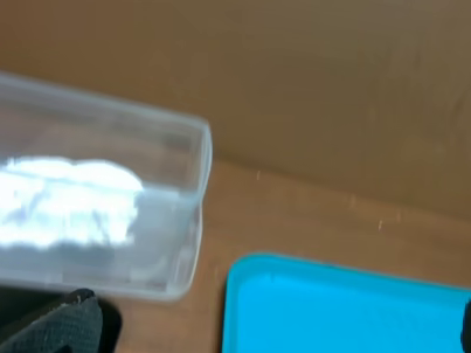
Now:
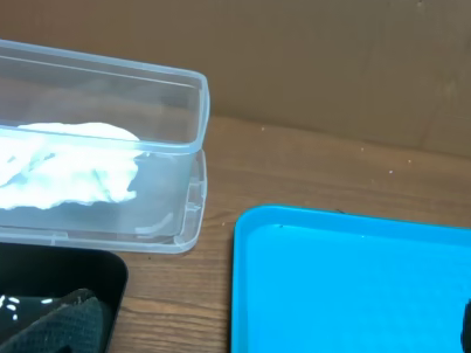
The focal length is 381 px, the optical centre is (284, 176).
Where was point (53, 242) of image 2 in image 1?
[46, 284]
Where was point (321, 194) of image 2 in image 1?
[313, 245]
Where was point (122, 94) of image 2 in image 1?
[126, 135]
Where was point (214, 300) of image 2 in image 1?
[203, 352]
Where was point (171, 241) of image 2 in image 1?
[163, 288]
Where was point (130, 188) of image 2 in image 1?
[128, 232]
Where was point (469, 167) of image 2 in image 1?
[455, 225]
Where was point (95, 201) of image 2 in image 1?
[92, 243]
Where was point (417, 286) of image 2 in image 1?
[404, 346]
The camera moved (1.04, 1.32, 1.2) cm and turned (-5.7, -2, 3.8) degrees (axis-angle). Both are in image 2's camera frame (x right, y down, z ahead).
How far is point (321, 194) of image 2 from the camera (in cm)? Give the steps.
In image 1: (313, 245)
Lens distortion: small
With the camera's turn undone = (313, 245) rotated by (5.7, 2, -3.8) degrees = (329, 204)
Parallax in y = 204 - 194 = 10 px
Pixels from centre = 204 - 176 = 28 px
Depth = (focal length * move down - pixels from centre * move ahead) / parallax = (381 * 1.32 - 28 * 1.2) / 10 = (502.92 - 33.6) / 10 = 469.32 / 10 = 46.9 cm
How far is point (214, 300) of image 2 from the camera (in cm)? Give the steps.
In image 1: (203, 352)
Lens distortion: small
With the camera's turn undone = (203, 352) rotated by (5.7, 2, -3.8) degrees = (230, 311)
Parallax in x = 230 - 214 = 16 px
Pixels from centre = 230 - 284 = -54 px
Depth = (focal length * move right - pixels from centre * move ahead) / parallax = (381 * 1.04 - (-54) * 1.2) / 16 = (396.24 - (-64.8)) / 16 = 461.04 / 16 = 28.8 cm
